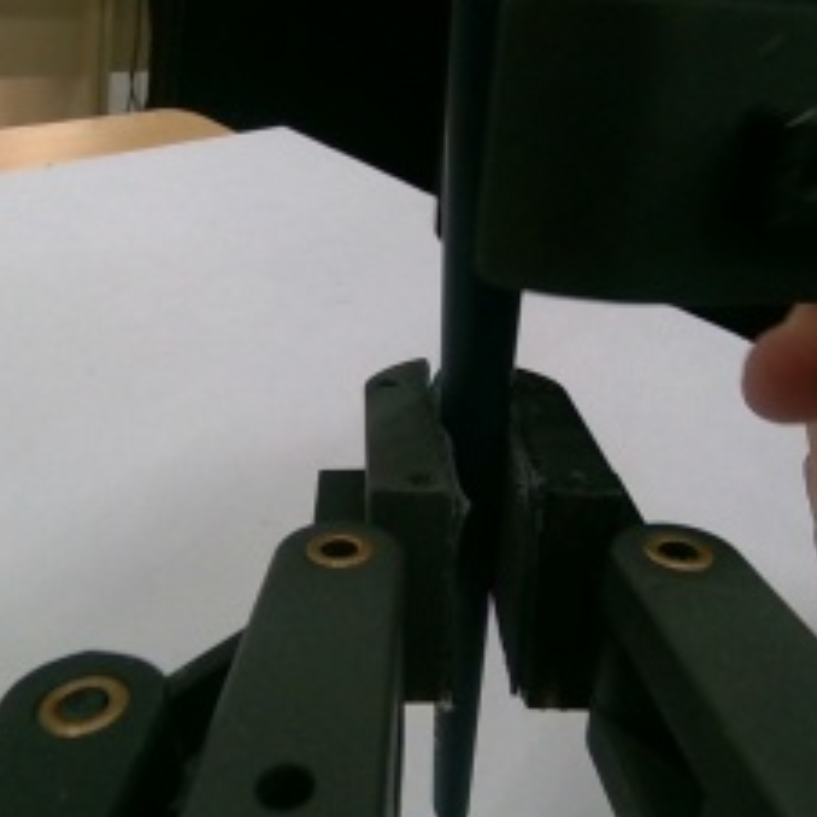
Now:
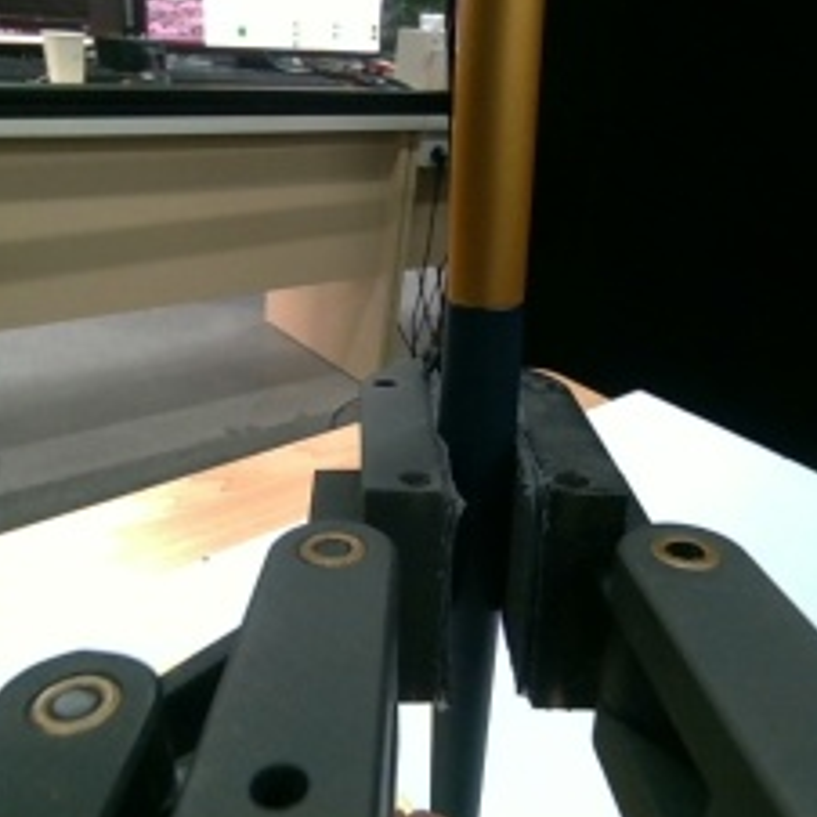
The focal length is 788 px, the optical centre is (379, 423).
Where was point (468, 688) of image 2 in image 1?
on the gripper
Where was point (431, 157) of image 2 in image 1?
out of view
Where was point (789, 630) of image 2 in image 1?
on the gripper
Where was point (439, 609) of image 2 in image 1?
on the gripper
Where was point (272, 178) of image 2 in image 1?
out of view
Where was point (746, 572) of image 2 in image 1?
on the gripper
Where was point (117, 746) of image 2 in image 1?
on the gripper
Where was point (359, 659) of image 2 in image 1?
on the gripper
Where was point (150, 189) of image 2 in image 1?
out of view
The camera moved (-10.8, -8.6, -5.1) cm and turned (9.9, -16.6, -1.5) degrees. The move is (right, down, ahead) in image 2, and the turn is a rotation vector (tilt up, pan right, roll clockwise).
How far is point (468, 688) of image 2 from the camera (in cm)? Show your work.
Same point in image 1: it moves with the camera, so can't triangulate
Depth ~ 10.1 cm
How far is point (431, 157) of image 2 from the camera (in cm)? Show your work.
Same point in image 1: out of view, so can't triangulate
Depth ~ 187.6 cm
